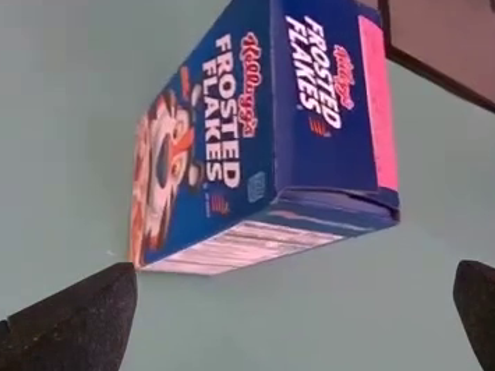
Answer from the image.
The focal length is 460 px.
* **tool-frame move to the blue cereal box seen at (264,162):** 1.2 centimetres to the left, 2.7 centimetres up and 1.7 centimetres forward
